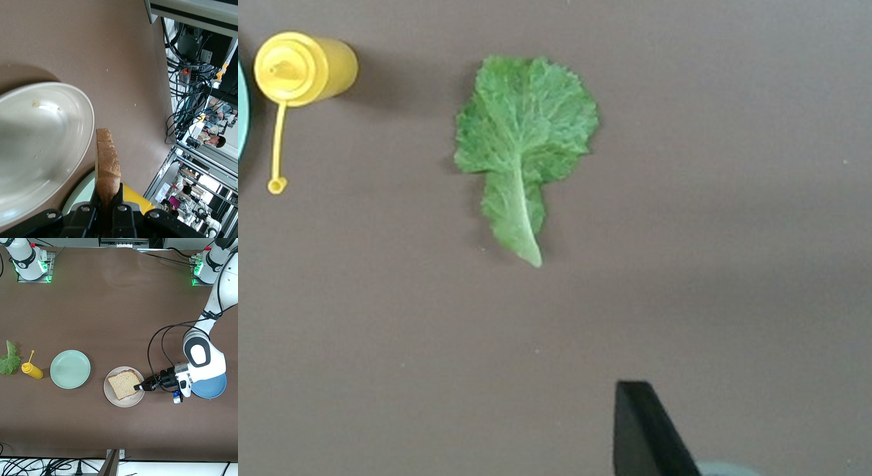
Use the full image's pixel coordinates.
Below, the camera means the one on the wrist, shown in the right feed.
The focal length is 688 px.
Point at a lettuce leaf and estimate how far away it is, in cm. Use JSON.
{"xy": [522, 136], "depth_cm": 56.6}
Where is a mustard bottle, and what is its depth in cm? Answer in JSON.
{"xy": [305, 71], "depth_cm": 43.1}
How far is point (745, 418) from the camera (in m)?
0.622
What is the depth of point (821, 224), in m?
0.595
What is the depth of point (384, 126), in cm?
58.7
